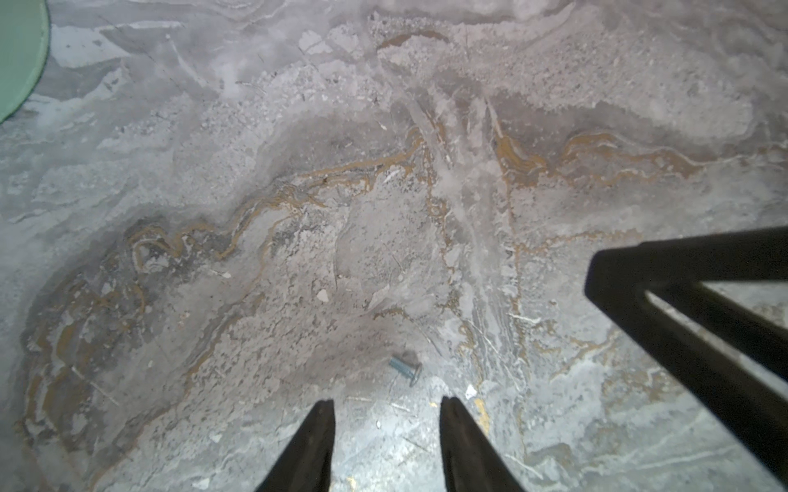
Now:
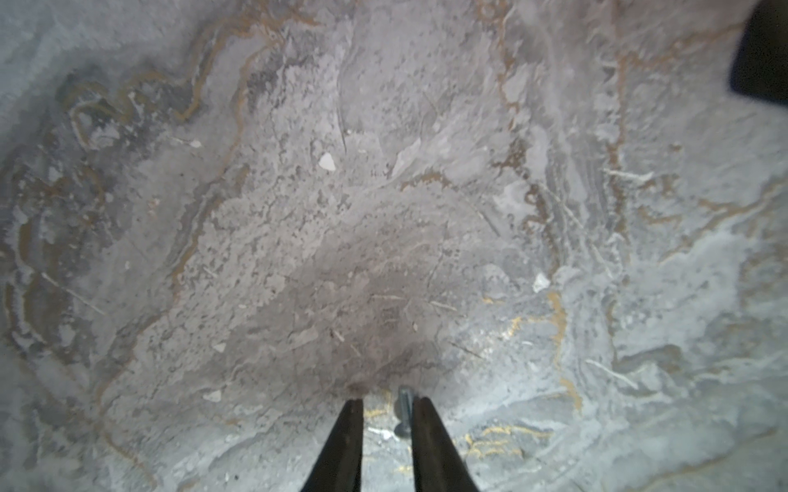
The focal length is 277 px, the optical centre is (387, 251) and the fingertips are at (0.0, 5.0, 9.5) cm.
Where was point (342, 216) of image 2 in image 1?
[329, 334]
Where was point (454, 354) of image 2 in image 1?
[407, 448]
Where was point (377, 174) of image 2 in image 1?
[358, 306]
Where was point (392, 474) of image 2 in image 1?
out of view
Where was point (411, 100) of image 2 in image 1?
[384, 259]
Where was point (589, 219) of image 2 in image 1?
[501, 347]
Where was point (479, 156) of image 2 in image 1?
[428, 299]
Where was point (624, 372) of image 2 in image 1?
[532, 465]
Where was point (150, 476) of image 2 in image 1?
out of view
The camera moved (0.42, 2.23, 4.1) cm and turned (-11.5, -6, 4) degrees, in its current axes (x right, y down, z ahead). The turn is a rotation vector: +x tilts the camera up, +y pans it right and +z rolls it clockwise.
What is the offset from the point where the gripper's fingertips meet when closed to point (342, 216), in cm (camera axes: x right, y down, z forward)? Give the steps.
Same point in image 1: (329, 334)
Lens distortion: small, but non-square pixels can throw off triangulation
Depth ≈ 9.4 cm
Right of the camera = (x - centre x) · depth / focal length = (342 - 387) · 9.4 / 277 = -1.5 cm
Down from the camera = (y - centre y) · depth / focal length = (216 - 251) · 9.4 / 277 = -1.2 cm
Offset = (right, down, depth) - fingertips = (-1.5, -1.2, 9.4) - (0.0, 5.0, 9.5) = (-1.5, -6.2, -0.1) cm
If I closed now, would that point be between the fingertips? no
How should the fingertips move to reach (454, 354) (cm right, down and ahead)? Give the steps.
Same point in image 1: (407, 448)
Lens distortion: small, but non-square pixels can throw off triangulation
Depth ≈ 10.0 cm
Right of the camera ≈ 2.4 cm
Down from the camera ≈ 3.5 cm
Offset = (right, down, depth) - fingertips = (2.4, 3.5, 10.0) - (0.0, 5.0, 9.5) = (2.4, -1.5, 0.5) cm
If I closed now, would that point be between the fingertips? maybe
